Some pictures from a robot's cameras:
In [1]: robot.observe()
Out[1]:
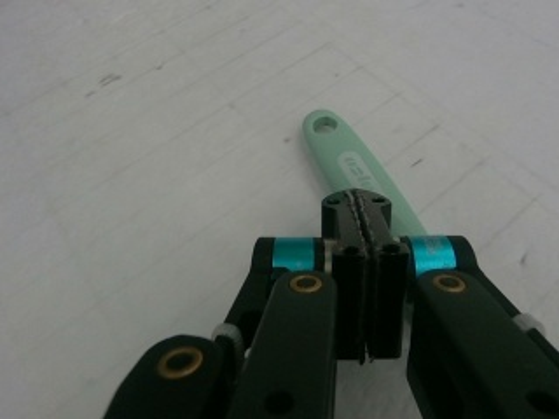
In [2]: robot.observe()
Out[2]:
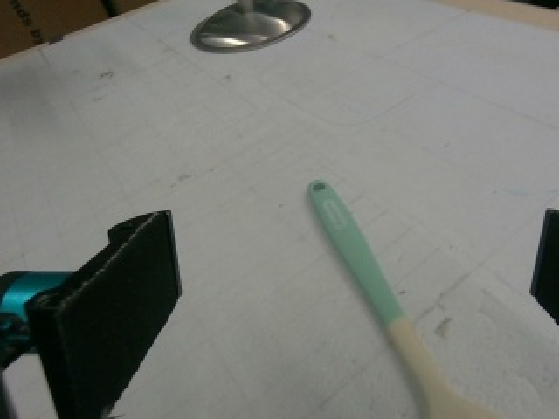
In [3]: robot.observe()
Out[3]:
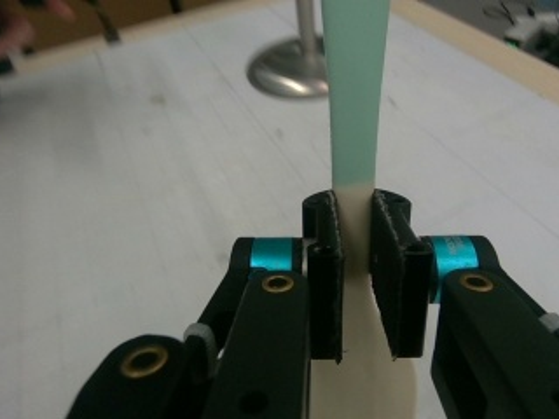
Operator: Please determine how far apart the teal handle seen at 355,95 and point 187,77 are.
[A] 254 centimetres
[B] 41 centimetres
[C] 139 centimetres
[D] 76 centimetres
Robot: B
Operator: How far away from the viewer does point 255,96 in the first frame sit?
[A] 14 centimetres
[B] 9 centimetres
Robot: A
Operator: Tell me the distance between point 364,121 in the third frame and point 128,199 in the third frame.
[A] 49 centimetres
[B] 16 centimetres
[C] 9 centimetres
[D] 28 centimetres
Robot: D
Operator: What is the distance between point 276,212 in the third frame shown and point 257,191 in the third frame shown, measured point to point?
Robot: 3 centimetres
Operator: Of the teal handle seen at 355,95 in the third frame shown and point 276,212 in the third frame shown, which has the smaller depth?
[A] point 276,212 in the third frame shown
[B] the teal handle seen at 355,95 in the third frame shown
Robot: B
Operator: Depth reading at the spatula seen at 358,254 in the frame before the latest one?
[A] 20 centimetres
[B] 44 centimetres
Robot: A
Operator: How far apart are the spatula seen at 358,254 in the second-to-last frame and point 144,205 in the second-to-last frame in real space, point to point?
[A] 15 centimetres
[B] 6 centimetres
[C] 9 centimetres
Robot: A
